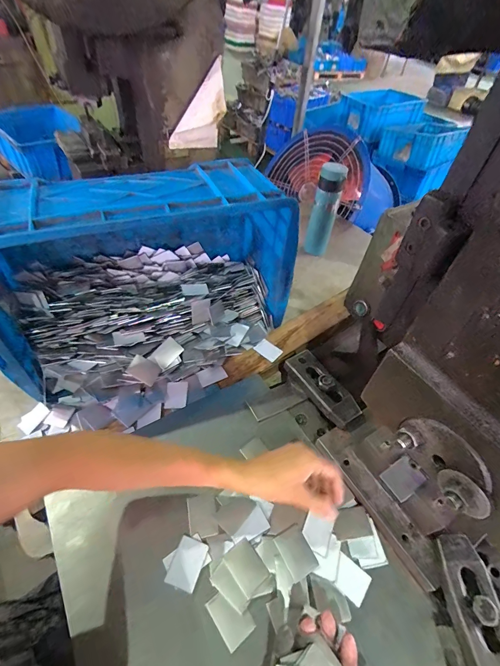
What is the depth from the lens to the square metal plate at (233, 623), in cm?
34.7
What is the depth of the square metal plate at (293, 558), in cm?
38.2
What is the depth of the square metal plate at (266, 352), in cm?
60.9
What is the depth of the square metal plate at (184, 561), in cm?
37.0
